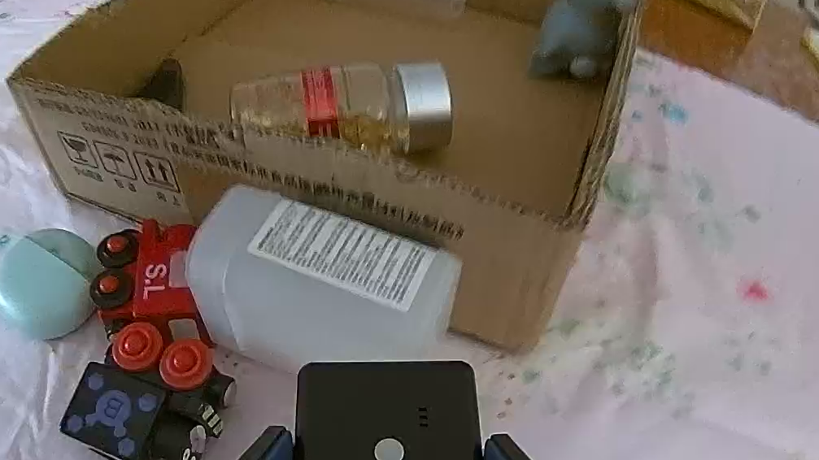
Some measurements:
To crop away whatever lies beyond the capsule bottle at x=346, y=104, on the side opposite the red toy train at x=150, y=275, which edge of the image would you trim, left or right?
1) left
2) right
2)

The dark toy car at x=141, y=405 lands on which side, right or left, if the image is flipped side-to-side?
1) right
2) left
1)

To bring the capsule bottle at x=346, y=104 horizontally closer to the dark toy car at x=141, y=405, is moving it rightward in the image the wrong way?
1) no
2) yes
2)

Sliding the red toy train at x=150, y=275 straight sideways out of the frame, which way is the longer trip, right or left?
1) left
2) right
2)

